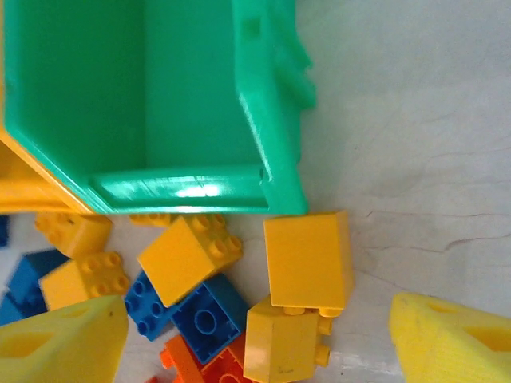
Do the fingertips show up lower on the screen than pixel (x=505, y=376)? no
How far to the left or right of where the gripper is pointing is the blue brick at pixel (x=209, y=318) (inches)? 1.0 in left
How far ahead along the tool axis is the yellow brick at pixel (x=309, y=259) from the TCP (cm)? 3.7 cm
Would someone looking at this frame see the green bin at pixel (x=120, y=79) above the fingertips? yes
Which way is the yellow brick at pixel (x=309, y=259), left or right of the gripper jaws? right
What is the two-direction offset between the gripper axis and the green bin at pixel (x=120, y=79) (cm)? 7.9 cm left, then 5.1 cm up
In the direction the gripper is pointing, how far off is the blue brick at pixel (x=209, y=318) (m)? 0.052 m
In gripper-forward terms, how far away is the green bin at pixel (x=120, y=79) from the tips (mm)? 124 mm
